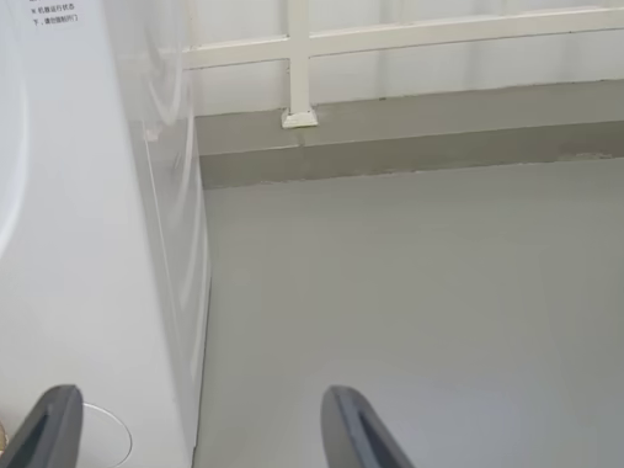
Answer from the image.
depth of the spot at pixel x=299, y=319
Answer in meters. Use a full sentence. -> Seen from the camera, the spot at pixel x=299, y=319 lies at a depth of 0.846 meters.
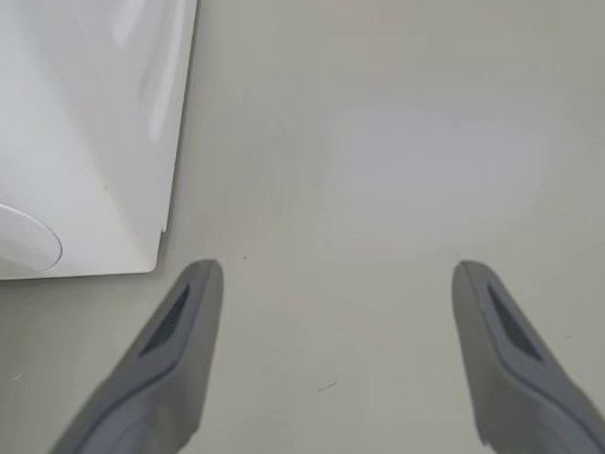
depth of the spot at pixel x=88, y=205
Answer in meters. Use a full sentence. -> Seen from the camera, the spot at pixel x=88, y=205 lies at a depth of 0.367 meters.
